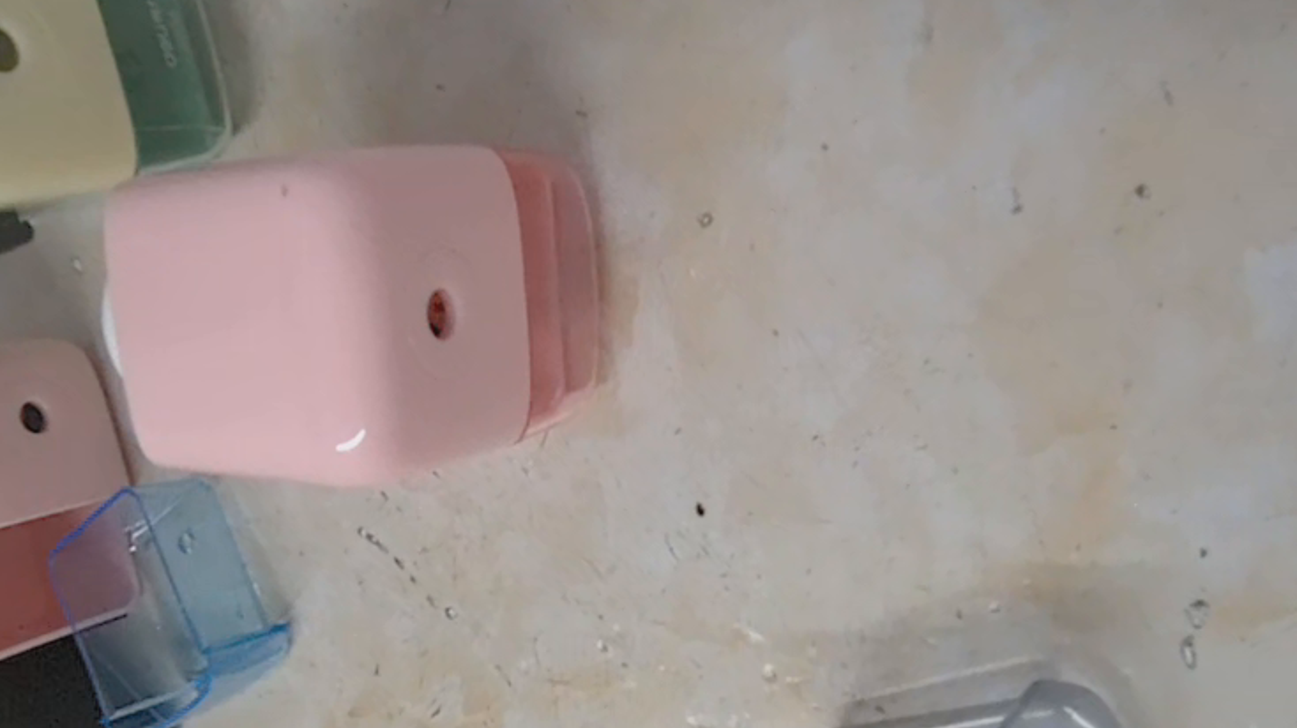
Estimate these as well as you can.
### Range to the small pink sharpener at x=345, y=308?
About 195 millimetres

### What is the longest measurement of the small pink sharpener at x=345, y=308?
About 95 millimetres

